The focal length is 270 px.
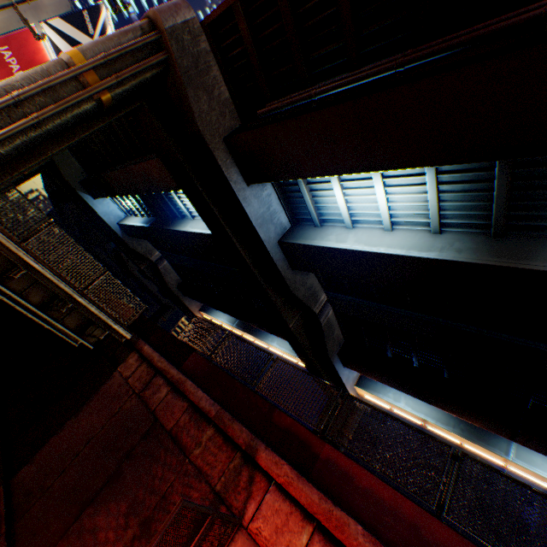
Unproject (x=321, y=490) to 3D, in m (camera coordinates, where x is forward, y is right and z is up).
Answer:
(5.81, 1.03, -4.60)

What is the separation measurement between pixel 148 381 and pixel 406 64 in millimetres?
12331

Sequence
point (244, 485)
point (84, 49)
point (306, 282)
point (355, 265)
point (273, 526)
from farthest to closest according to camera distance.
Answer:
1. point (306, 282)
2. point (355, 265)
3. point (84, 49)
4. point (244, 485)
5. point (273, 526)

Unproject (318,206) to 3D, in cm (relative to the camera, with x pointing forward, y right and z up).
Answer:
(1284, 211, 315)

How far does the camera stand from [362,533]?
4816 mm

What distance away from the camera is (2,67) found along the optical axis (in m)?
15.4

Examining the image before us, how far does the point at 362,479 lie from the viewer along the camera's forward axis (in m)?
5.64

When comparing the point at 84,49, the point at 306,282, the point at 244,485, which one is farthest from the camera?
the point at 306,282

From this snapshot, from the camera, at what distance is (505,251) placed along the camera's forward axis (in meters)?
8.30

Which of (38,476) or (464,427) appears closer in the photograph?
(38,476)

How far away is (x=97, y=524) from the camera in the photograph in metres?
7.18

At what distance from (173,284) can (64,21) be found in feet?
90.2

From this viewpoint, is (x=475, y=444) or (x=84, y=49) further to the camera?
(x=475, y=444)

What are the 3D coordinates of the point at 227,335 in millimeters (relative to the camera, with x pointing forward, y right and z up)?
(10414, -1741, -2359)

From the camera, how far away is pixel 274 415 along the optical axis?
7387 millimetres

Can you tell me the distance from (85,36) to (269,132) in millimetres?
17981

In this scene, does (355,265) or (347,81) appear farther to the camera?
(355,265)

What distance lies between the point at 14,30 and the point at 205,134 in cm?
1470

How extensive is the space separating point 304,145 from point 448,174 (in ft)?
15.1

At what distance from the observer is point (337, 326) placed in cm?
2019

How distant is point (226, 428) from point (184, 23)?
12.9m

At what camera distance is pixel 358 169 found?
335 inches

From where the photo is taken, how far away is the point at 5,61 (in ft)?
50.3
